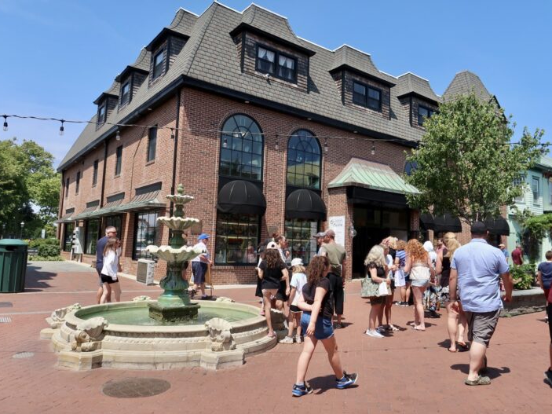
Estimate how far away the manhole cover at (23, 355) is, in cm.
549.6
